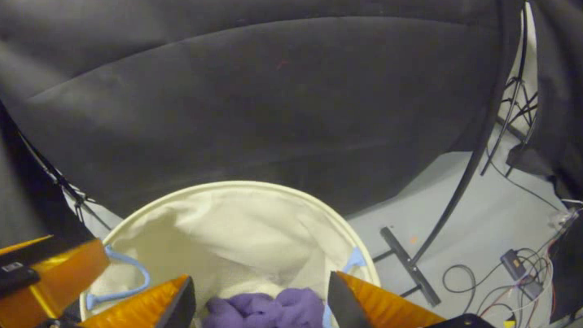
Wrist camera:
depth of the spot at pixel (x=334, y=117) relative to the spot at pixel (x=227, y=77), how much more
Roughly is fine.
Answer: about 4 in
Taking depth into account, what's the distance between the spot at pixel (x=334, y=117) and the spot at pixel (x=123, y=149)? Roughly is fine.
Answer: about 19 in
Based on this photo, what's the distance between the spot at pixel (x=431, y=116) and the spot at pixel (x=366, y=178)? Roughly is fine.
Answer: about 11 in
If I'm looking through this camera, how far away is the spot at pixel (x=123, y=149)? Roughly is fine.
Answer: about 20 in
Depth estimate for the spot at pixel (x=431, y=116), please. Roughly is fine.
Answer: about 24 in
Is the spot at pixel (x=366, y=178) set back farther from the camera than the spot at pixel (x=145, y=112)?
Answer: yes
